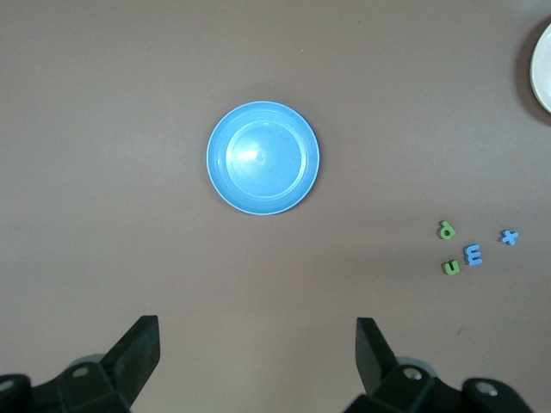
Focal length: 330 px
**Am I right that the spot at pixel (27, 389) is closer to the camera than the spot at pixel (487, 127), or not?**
Yes

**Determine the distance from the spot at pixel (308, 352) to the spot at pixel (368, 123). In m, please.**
0.45

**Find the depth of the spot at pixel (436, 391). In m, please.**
0.10

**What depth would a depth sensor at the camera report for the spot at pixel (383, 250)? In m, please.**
0.62

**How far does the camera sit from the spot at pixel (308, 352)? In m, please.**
0.65

